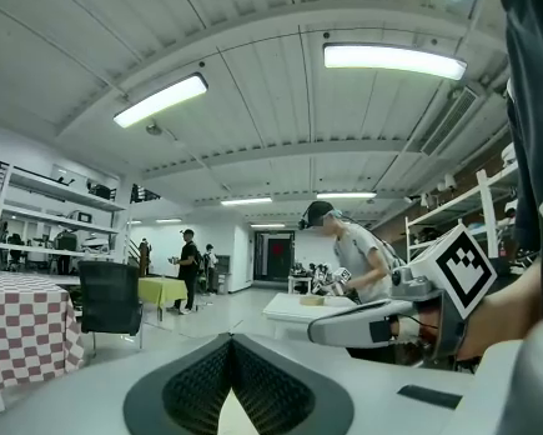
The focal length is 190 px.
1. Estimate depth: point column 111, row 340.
1.39 meters.
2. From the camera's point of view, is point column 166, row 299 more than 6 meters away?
No.
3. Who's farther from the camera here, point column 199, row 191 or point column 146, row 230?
Point column 146, row 230.
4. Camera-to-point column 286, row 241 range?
5.69 meters.
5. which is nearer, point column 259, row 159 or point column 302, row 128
Point column 302, row 128.
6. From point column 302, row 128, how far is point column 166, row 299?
3.33 meters.
